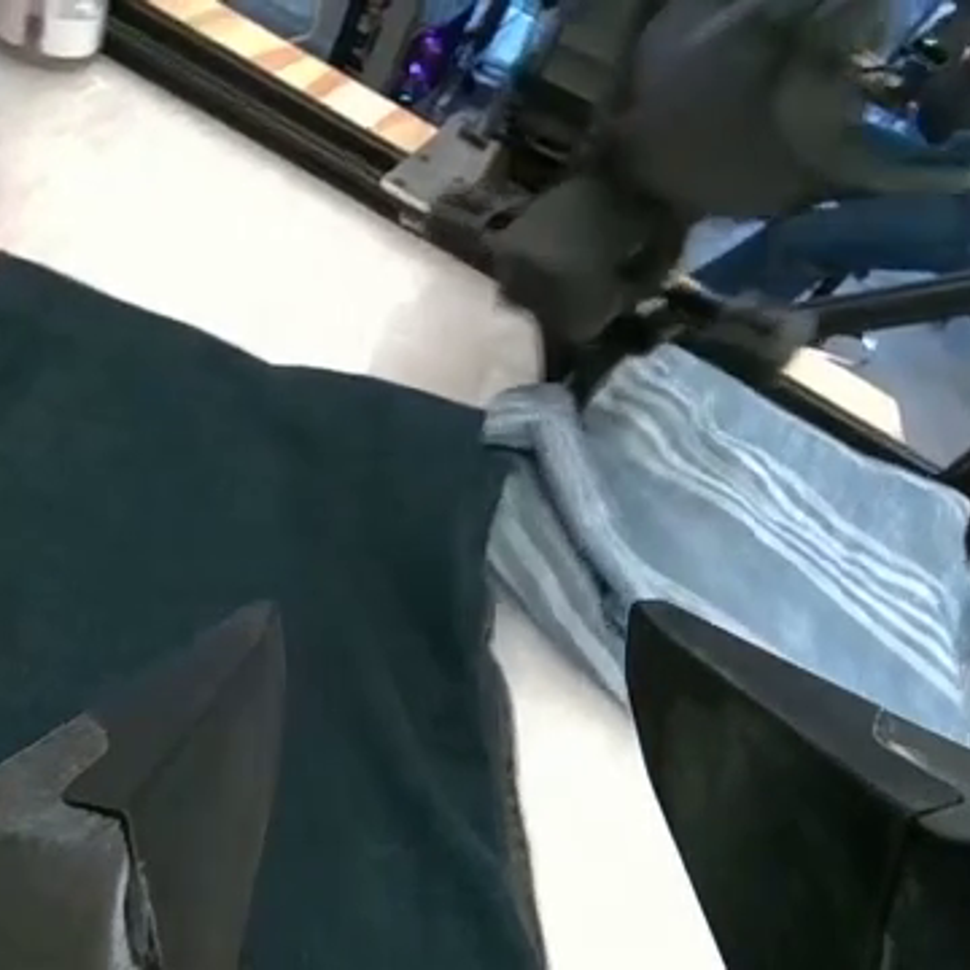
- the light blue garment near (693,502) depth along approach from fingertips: 314 mm
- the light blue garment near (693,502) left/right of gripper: right
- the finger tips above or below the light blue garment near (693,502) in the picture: below
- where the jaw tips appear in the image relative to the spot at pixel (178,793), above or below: above
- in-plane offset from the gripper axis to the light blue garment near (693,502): right: 149 mm, down: 98 mm
